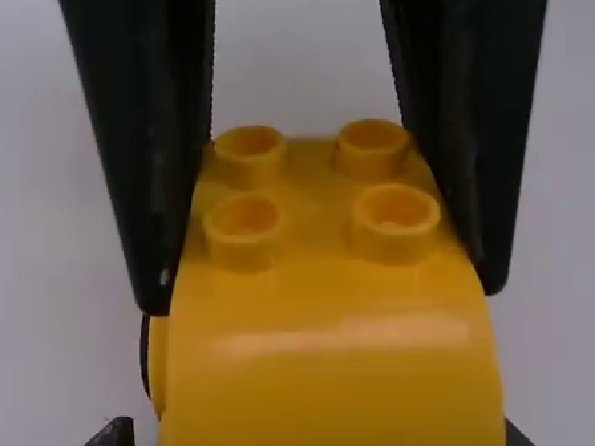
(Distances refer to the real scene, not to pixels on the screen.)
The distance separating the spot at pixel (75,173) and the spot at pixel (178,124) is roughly 11.6 centimetres.
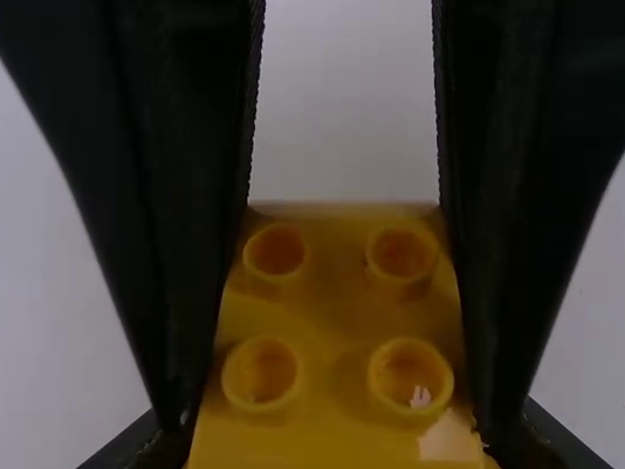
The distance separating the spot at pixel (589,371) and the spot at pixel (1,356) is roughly 15.2 centimetres.
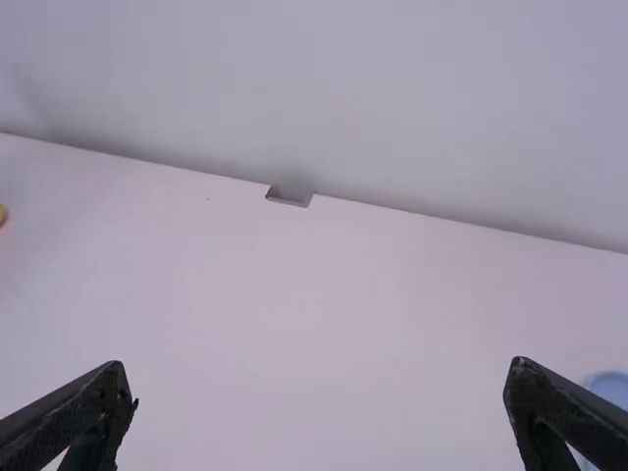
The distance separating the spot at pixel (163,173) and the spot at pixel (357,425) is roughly 46.2 centimetres.
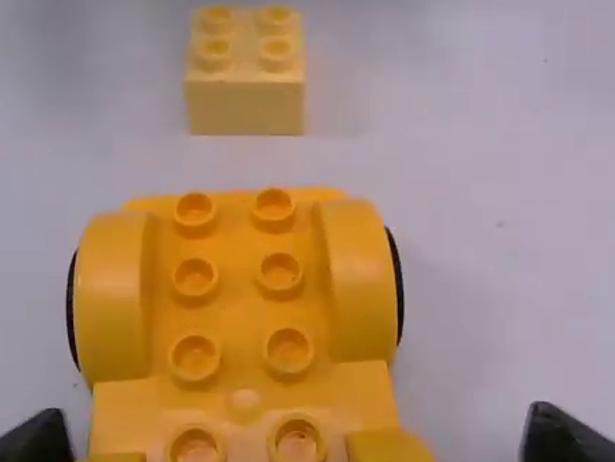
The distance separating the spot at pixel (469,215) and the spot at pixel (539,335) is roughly 3.6 centimetres.
